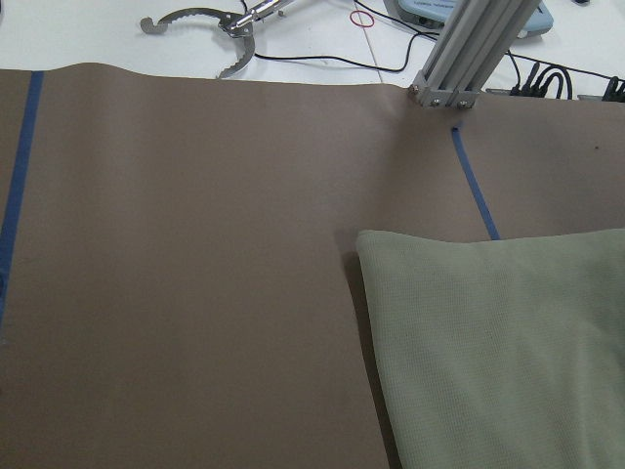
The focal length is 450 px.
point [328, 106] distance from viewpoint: 18in
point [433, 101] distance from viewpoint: 19in
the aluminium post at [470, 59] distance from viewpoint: 17in
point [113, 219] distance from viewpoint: 14in
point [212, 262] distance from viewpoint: 14in
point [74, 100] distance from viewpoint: 15in
